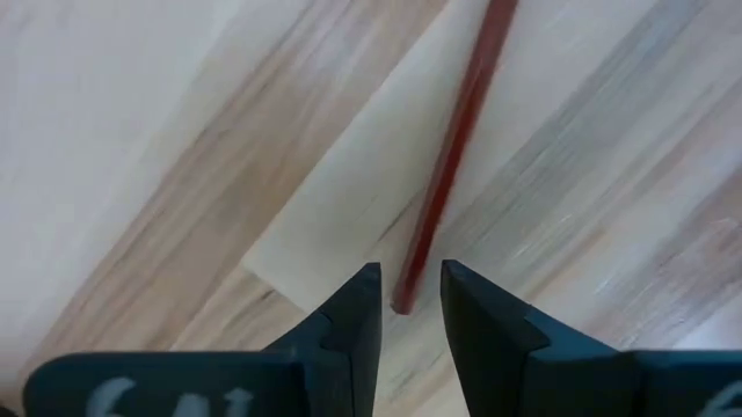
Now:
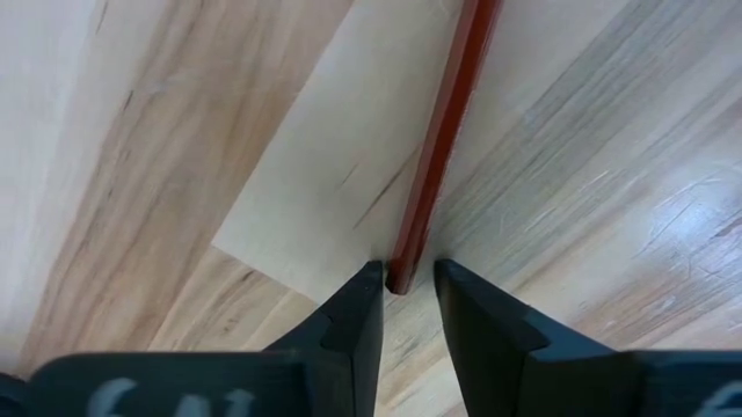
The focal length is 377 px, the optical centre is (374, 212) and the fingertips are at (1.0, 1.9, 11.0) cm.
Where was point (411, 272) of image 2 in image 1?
[414, 292]
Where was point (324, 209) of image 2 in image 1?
[341, 236]
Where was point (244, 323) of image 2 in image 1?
[255, 343]
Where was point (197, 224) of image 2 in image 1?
[230, 244]
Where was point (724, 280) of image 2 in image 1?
[675, 313]
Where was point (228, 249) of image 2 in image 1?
[254, 269]
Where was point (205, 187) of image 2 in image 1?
[244, 213]
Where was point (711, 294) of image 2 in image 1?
[668, 327]
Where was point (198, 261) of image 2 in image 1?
[224, 278]
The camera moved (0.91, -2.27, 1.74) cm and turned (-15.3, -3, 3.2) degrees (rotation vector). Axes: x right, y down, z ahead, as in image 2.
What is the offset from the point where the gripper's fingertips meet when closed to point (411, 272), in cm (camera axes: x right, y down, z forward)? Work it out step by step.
Match in image 1: (414, 292)
Lens distortion: small
With the camera's turn undone = (414, 292) rotated by (15.3, 3, -3.2) degrees = (435, 187)
Disparity in y = 187 − 272 = -85 px
Pixels from centre = 187 − 212 = -25 px
Depth = (focal length × move down − pixels from centre × move ahead) / disparity = (377 × (-2.27) − (-25) × 1.74) / (-85) = (-855.79 − (-43.5)) / (-85) = -812.29 / (-85) = 9.6 cm
Right of the camera = (x − centre x) × depth / focal length = (411 − 374) × 9.6 / 377 = 0.9 cm
Down from the camera = (y − centre y) × depth / focal length = (272 − 212) × 9.6 / 377 = 1.5 cm
From the fingertips = (right, down, depth) − fingertips = (0.9, 1.5, 9.6) − (1.0, 1.9, 11.0) = (-0.1, -0.4, -1.4) cm
If I closed now, would that point be between the fingertips? yes
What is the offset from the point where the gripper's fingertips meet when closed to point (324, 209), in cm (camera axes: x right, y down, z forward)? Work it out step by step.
Match in image 1: (341, 236)
Lens distortion: small
With the camera's turn undone = (341, 236) rotated by (15.3, 3, -3.2) degrees = (359, 136)
Disparity in y = 136 − 209 = -73 px
Pixels from centre = 136 − 212 = -76 px
Depth = (focal length × move down − pixels from centre × move ahead) / disparity = (377 × (-2.27) − (-76) × 1.74) / (-73) = (-855.79 − (-132.24)) / (-73) = -723.55 / (-73) = 9.9 cm
Right of the camera = (x − centre x) × depth / focal length = (324 − 374) × 9.9 / 377 = -1.3 cm
Down from the camera = (y − centre y) × depth / focal length = (209 − 212) × 9.9 / 377 = -0.1 cm
From the fingertips = (right, down, depth) − fingertips = (-1.3, -0.1, 9.9) − (1.0, 1.9, 11.0) = (-2.3, -2.0, -1.1) cm
If I closed now, would that point be between the fingertips? no
